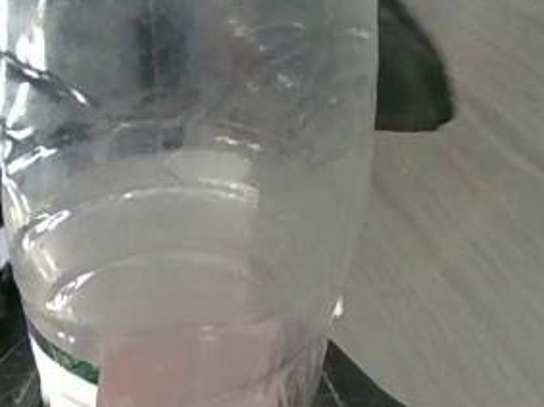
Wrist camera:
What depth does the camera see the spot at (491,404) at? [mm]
~346 millimetres
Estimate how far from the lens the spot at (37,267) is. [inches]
~3.8 inches
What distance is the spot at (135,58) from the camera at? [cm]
~9.4 centimetres
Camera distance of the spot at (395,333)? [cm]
~41.1 centimetres
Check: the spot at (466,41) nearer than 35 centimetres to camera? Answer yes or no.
no
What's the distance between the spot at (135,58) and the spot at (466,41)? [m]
~0.384 metres
